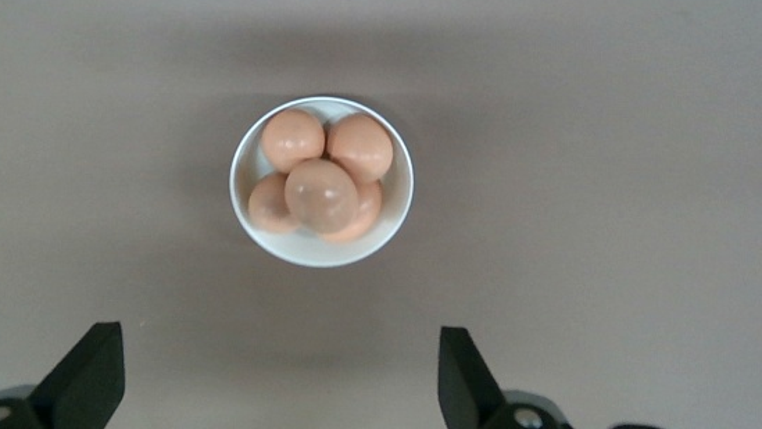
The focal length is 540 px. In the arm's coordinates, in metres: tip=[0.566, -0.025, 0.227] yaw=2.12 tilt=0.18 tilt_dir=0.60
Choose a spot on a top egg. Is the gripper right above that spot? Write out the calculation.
Top egg: at (292, 140)
Spot straight below the gripper: (298, 152)
Gap right in the image ~ -0.005 m
Gap up in the image ~ 0.008 m
Image right, in the arm's axes = (cos(yaw), sin(yaw)) = (cos(2.12), sin(2.12)) = (-0.522, 0.853)
Image up, in the arm's axes = (-sin(yaw), cos(yaw)) = (-0.853, -0.522)
Move = gap right * image right + gap up * image up = -0.005 * (-0.522, 0.853) + 0.008 * (-0.853, -0.522) = (-0.004, -0.008) m
Target = tip + move = (0.566, -0.025) + (-0.004, -0.008) = (0.562, -0.033) m
Distance to move = sqrt((-0.004)**2 + (-0.008)**2) = 0.009 m
Lined up (within 0.02 m)? 0.009 < 0.02, so yes
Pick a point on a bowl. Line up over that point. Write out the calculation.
Bowl: at (300, 247)
Spot straight below the gripper: (298, 152)
Gap right in the image ~ -0.001 m
Gap up in the image ~ -0.074 m
Image right, in the arm's axes = (cos(yaw), sin(yaw)) = (cos(2.12), sin(2.12)) = (-0.522, 0.853)
Image up, in the arm's axes = (-sin(yaw), cos(yaw)) = (-0.853, -0.522)
Move = gap right * image right + gap up * image up = -0.001 * (-0.522, 0.853) + (-0.074) * (-0.853, -0.522) = (0.064, 0.038) m
Target = tip + move = (0.566, -0.025) + (0.064, 0.038) = (0.630, 0.013) m
Distance to move = sqrt(0.064**2 + 0.038**2) = 0.074 m
Lined up before the move (within 0.02 m)? 0.074 >= 0.02, so no
